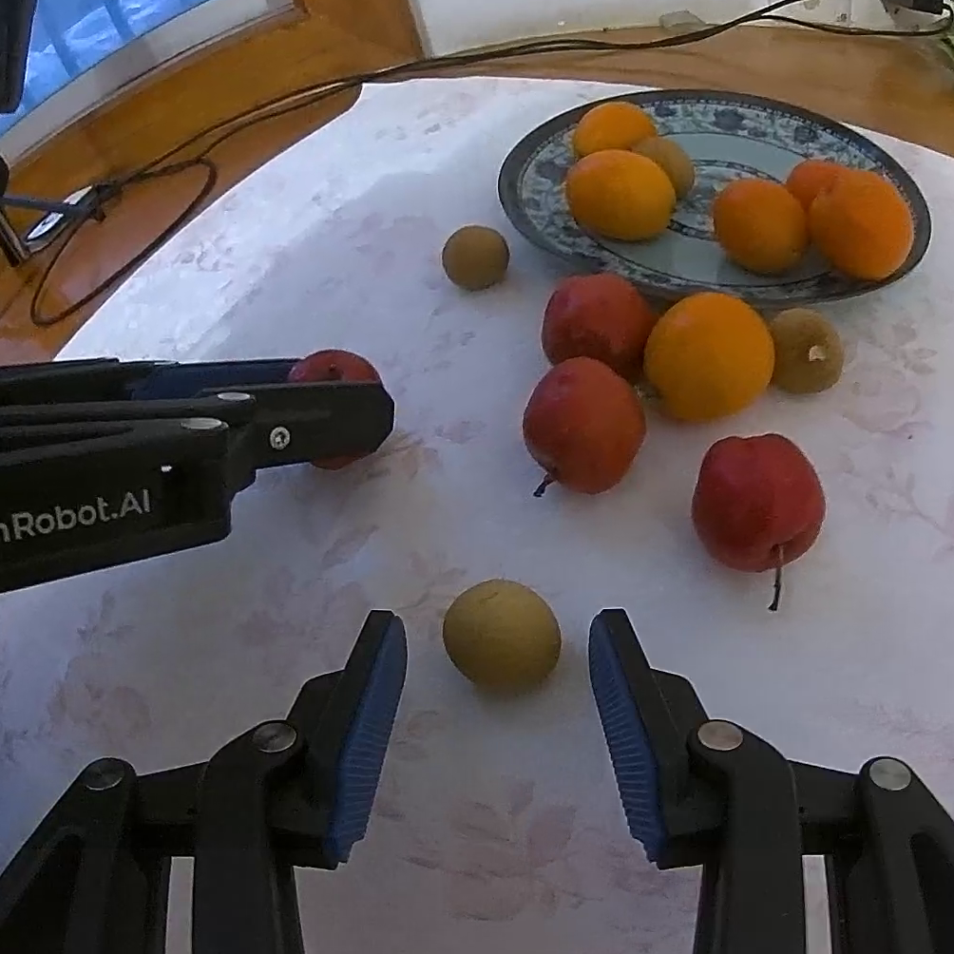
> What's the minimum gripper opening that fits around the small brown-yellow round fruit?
26 mm
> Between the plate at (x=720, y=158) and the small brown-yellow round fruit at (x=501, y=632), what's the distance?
230 mm
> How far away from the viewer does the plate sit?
226 mm
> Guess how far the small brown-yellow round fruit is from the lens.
117 mm
